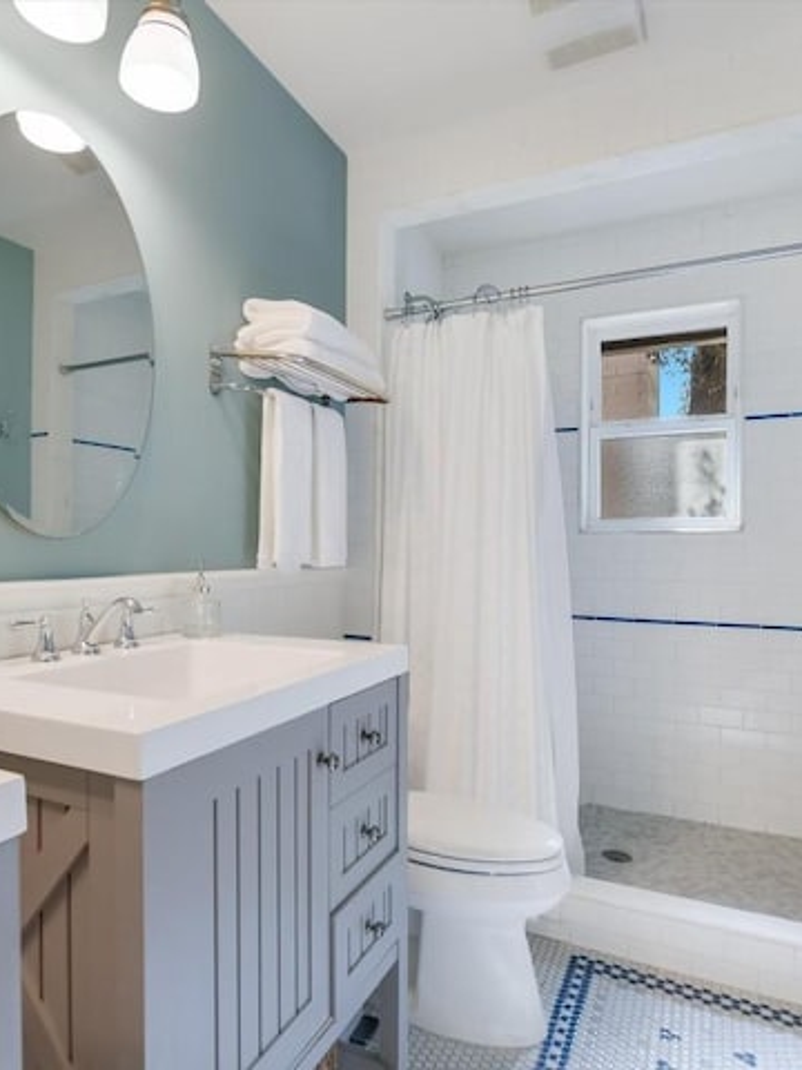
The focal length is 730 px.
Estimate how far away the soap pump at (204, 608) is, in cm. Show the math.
Edges: (202, 571), (202, 638)
Physical size ~ 14.9 cm
Size in the image = 638 - 571 = 67 px
Distance from the camera = focal length * physical size / size in the image = 730 * 14.9 / 67 = 162.3 cm
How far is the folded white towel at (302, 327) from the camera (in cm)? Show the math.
Edges: (237, 335), (376, 358)
Physical size ~ 35.1 cm
Size in the image = sqrt((376 - 237)**2 + (358 - 335)**2) = 141 px
Distance from the camera = focal length * physical size / size in the image = 730 * 35.1 / 141 = 181.7 cm
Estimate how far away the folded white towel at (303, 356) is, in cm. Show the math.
Edges: (238, 335), (383, 378)
Physical size ~ 37.9 cm
Size in the image = sqrt((383 - 238)**2 + (378 - 335)**2) = 151 px
Distance from the camera = focal length * physical size / size in the image = 730 * 37.9 / 151 = 183.2 cm
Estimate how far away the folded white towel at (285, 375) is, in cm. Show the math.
Edges: (240, 370), (331, 394)
Physical size ~ 25.1 cm
Size in the image = sqrt((331 - 240)**2 + (394 - 370)**2) = 94 px
Distance from the camera = focal length * physical size / size in the image = 730 * 25.1 / 94 = 194.9 cm
